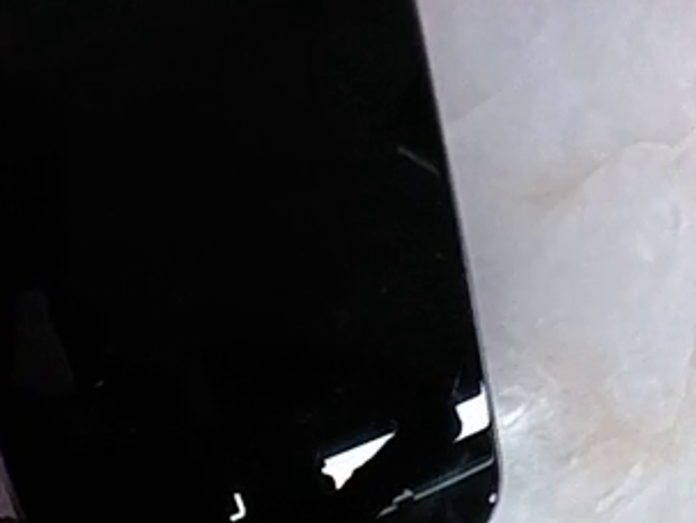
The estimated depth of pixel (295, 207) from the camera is 11 centimeters.
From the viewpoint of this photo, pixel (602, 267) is 14 centimeters away.
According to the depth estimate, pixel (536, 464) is 14 centimeters from the camera.
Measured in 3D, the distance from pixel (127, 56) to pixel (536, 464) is 10 centimeters.
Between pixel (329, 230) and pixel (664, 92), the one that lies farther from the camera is pixel (664, 92).
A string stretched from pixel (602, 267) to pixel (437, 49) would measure 5 centimeters.
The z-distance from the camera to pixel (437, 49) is 12 centimeters.
